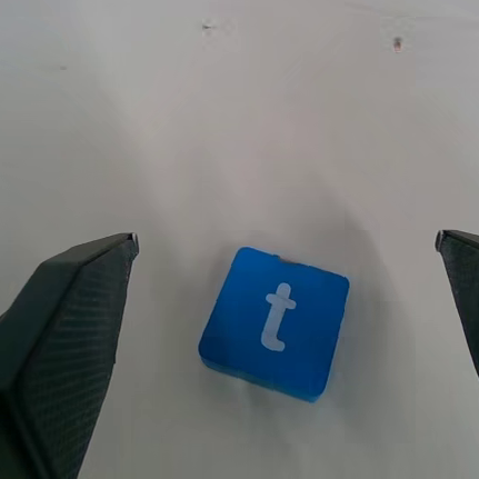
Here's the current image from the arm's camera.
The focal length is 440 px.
### Can I get the width of the blue block? I need it in mm. A rough figure will do. Just the number.
30

### What is the depth value of the blue block? I need it in mm. A rough figure will do. Just the number.
102

